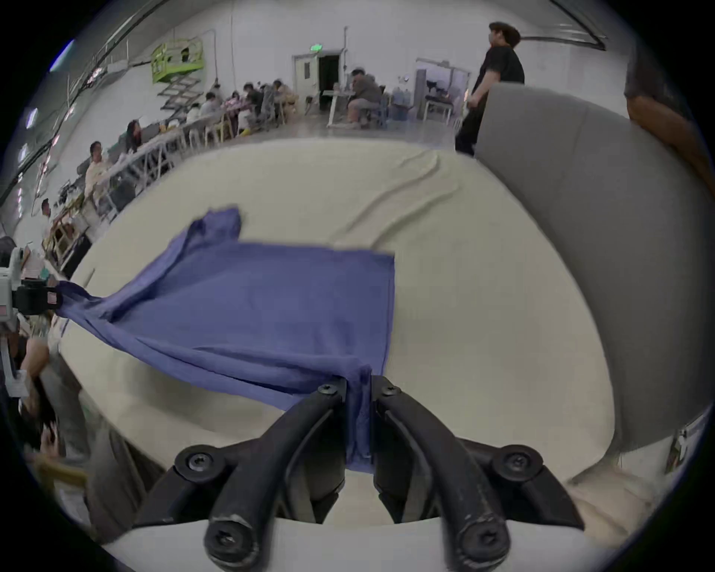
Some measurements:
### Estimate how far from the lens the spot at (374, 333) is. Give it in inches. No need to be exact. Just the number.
11

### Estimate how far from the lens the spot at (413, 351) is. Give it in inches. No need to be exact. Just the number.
11

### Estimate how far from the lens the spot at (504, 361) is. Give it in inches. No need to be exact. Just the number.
11

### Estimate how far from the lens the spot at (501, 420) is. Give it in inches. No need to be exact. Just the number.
8

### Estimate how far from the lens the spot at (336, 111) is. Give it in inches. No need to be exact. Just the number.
125

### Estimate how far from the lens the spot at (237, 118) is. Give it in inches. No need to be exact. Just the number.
125

